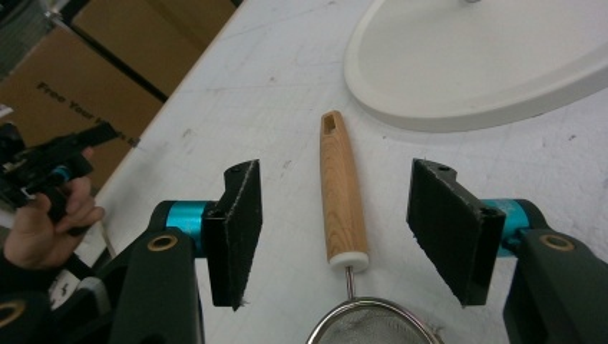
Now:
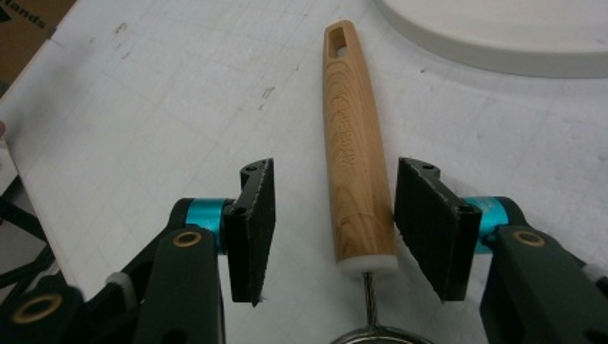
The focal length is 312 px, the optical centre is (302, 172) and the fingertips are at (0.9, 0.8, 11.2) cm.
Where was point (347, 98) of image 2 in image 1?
[335, 158]
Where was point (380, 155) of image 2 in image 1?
[356, 193]
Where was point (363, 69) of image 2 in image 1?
[346, 139]
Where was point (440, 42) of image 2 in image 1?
[391, 118]
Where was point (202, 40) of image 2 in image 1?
[243, 134]
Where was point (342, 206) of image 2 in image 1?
[330, 224]
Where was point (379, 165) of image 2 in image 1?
[355, 199]
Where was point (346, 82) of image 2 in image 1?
[334, 148]
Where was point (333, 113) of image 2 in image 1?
[326, 169]
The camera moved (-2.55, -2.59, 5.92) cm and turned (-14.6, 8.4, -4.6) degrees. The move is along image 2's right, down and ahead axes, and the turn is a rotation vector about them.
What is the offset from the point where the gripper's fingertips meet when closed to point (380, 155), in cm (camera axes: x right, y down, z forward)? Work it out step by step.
Same point in image 1: (356, 193)
Lens distortion: small
With the camera's turn undone = (356, 193) rotated by (14.6, -8.4, 4.6) degrees = (311, 115)
Shift in x = 311 - 380 = -69 px
Pixels from centre = 311 - 302 = 9 px
Depth = (focal length * move right - pixels from centre * move ahead) / shift = (312 * (-2.55) - 9 * 5.92) / (-69) = (-795.6 - 53.28) / (-69) = -848.88 / (-69) = 12.3 cm
Right of the camera = (x - centre x) * depth / focal length = (380 - 302) * 12.3 / 312 = 3.1 cm
Down from the camera = (y - centre y) * depth / focal length = (155 - 172) * 12.3 / 312 = -0.7 cm
From the fingertips = (right, down, depth) - fingertips = (3.1, -0.7, 12.3) - (0.9, 0.8, 11.2) = (2.2, -1.5, 1.1) cm
If I closed now, would that point be between the fingertips? maybe
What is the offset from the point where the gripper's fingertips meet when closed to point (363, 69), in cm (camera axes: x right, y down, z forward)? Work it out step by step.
Same point in image 1: (346, 139)
Lens distortion: small
With the camera's turn undone = (346, 139) rotated by (14.6, -8.4, 4.6) degrees = (307, 57)
Shift in x = 307 - 363 = -56 px
Pixels from centre = 307 - 302 = 5 px
Depth = (focal length * move right - pixels from centre * move ahead) / shift = (312 * (-2.55) - 5 * 5.92) / (-56) = (-795.6 - 29.6) / (-56) = -825.2 / (-56) = 14.7 cm
Right of the camera = (x - centre x) * depth / focal length = (363 - 302) * 14.7 / 312 = 2.9 cm
Down from the camera = (y - centre y) * depth / focal length = (69 - 172) * 14.7 / 312 = -4.9 cm
From the fingertips = (right, down, depth) - fingertips = (2.9, -4.9, 14.7) - (0.9, 0.8, 11.2) = (2.0, -5.7, 3.5) cm
If I closed now, would that point be between the fingertips? no
